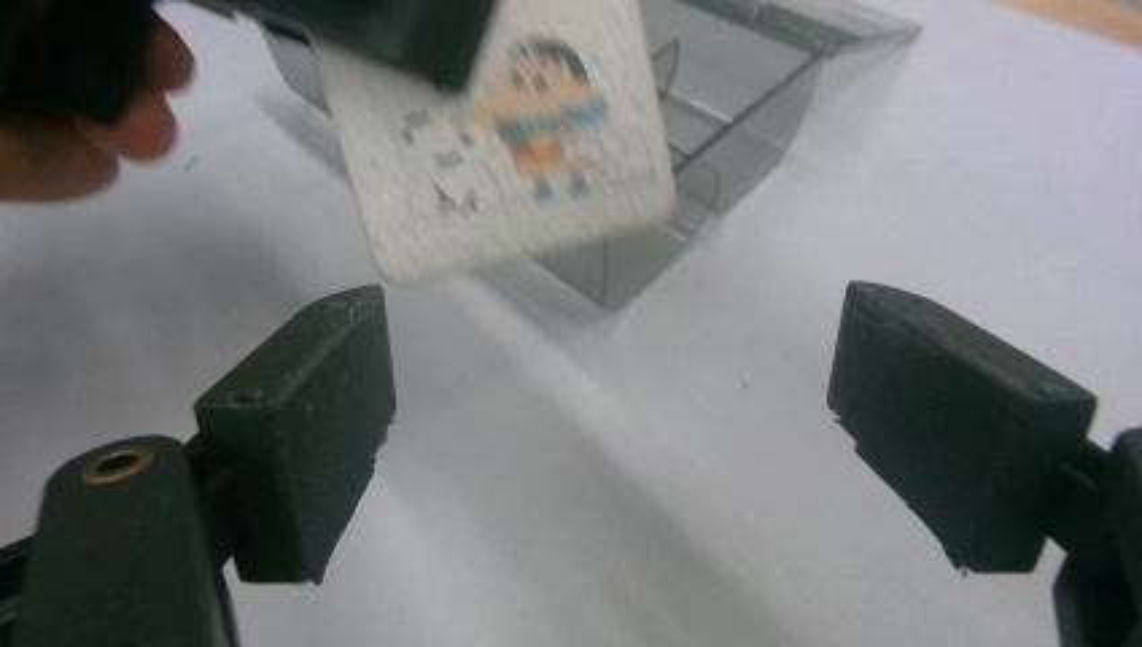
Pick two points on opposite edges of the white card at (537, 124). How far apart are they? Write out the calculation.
Actual span ≈ 5.5 cm
Opposite edges: (348, 166), (655, 98)
Apparent span = √((655 - 348)² + (166 - 98)²) = 314 px
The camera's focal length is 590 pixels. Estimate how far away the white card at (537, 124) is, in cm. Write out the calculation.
Depth = focal length · actual span / apparent span = 590 · 5.5 / 314 = 10.3 cm
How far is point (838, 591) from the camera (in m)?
0.14
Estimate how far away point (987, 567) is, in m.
0.07
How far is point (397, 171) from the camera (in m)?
0.10
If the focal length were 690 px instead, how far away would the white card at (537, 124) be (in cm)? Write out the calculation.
Depth = focal length · actual span / apparent span = 690 · 5.5 / 314 = 12.1 cm
